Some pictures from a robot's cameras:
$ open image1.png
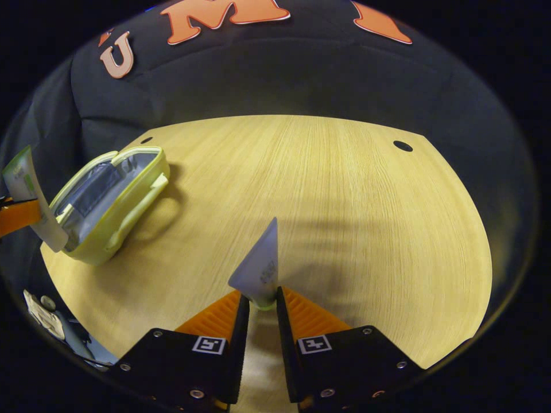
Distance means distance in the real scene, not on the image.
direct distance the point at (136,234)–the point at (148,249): 5.2 centimeters
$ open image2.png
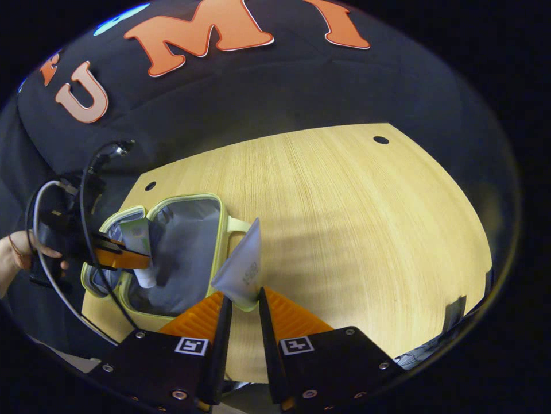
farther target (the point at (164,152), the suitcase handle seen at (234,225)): the point at (164,152)
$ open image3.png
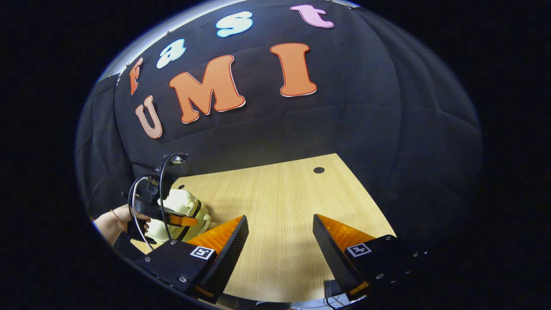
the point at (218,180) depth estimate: 73.5 centimeters
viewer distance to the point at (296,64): 43.6 centimeters
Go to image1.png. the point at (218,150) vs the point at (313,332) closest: the point at (313,332)
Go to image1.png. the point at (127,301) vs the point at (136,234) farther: the point at (136,234)
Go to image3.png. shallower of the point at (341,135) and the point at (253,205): the point at (253,205)
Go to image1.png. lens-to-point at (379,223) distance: 23.0 centimeters
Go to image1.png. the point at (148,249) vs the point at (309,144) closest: the point at (148,249)
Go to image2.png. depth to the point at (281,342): 6.4 centimeters
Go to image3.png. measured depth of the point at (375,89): 46.1 centimeters
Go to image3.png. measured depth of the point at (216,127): 61.3 centimeters
